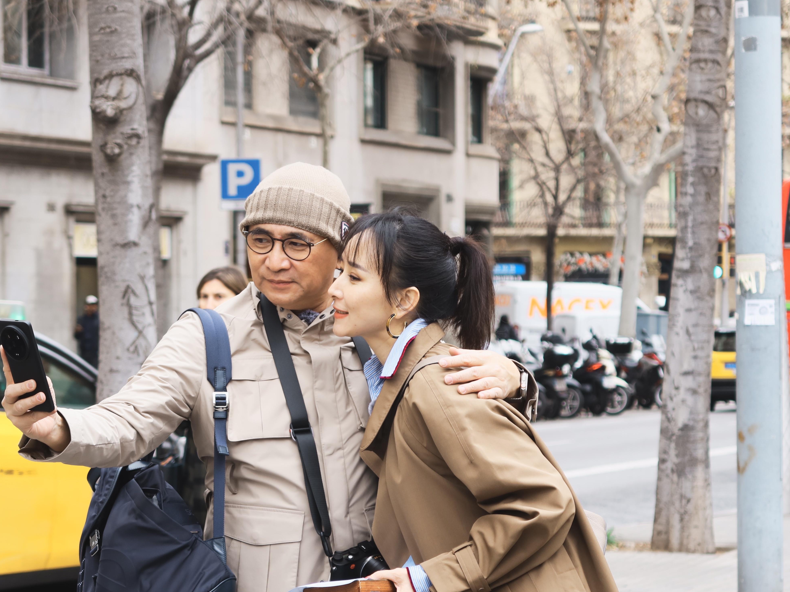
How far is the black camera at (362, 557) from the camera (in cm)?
266.4
